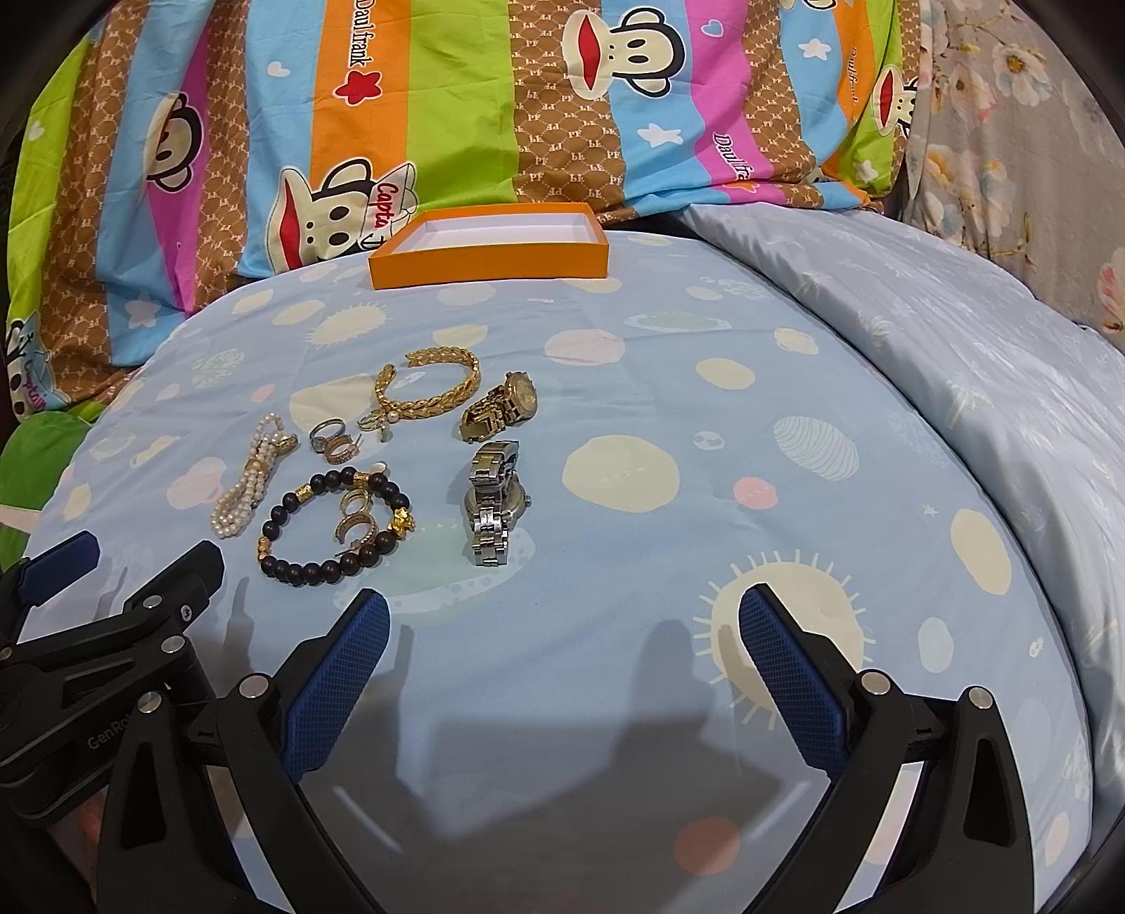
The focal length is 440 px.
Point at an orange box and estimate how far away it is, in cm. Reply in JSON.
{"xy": [420, 255], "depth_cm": 32.1}
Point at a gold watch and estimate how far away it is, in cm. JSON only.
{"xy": [510, 404], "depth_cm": 20.0}
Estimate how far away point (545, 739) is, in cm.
11.0
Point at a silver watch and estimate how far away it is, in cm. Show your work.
Location: (498, 499)
Edge pixels: (466, 508), (529, 498)
Size in the image = sqrt((529 - 466)^2 + (508 - 498)^2) = 64 px
Real size ≈ 2.5 cm
Depth = focal length * real size / size in the image = 440 * 2.5 / 64 = 17.2 cm
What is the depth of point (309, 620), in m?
0.132
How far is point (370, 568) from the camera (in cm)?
14.8
